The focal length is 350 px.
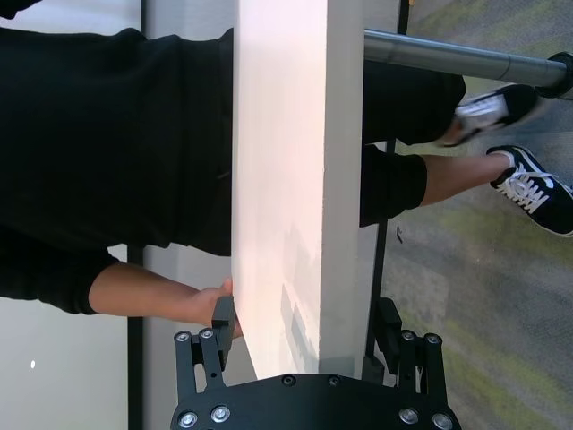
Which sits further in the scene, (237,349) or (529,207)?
(237,349)

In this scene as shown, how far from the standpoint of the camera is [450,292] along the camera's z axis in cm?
115.4

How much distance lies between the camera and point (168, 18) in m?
1.197

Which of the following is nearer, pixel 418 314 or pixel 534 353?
pixel 534 353

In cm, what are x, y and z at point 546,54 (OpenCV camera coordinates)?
(64.7, -40.3, 85.4)

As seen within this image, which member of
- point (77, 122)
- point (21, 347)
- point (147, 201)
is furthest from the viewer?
point (21, 347)

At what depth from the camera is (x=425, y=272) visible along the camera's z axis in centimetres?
127.7

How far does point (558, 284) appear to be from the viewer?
81.5cm

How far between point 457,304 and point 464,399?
0.958 feet

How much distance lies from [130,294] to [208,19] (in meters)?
1.065

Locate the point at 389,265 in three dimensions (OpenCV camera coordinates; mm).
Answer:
(460, 202, 1517)

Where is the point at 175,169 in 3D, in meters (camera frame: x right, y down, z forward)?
(-0.157, -0.072, 0.513)

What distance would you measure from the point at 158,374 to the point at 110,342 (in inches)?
8.80

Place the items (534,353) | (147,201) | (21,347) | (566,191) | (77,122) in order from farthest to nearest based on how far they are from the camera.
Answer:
(21,347) → (534,353) → (566,191) → (147,201) → (77,122)

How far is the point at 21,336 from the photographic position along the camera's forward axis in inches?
48.12

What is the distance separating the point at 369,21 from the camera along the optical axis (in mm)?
1378

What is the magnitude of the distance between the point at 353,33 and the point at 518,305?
101.2 centimetres

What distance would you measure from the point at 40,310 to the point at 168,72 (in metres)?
1.132

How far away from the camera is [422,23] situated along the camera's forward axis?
131.3cm

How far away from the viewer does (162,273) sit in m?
1.315

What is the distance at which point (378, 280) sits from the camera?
1578mm

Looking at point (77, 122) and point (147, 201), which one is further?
point (147, 201)

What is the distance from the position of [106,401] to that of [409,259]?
1296 mm
